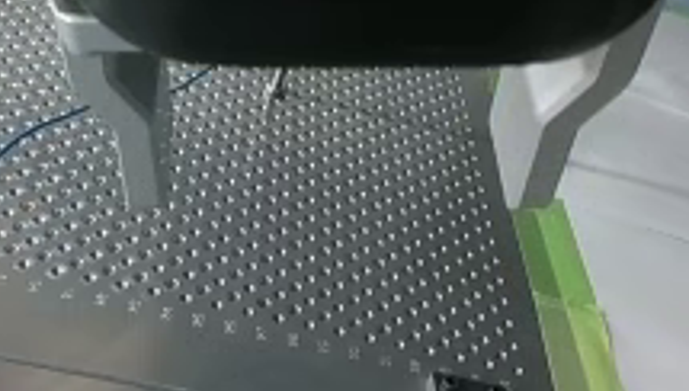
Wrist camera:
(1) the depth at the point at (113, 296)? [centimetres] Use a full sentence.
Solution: The camera sees the point at (113, 296) at a depth of 58.1 centimetres.
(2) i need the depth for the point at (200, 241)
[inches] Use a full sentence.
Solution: The depth of the point at (200, 241) is 25.2 inches.
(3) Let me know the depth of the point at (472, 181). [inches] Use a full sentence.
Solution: The camera sees the point at (472, 181) at a depth of 31.1 inches.
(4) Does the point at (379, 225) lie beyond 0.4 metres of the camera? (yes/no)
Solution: yes
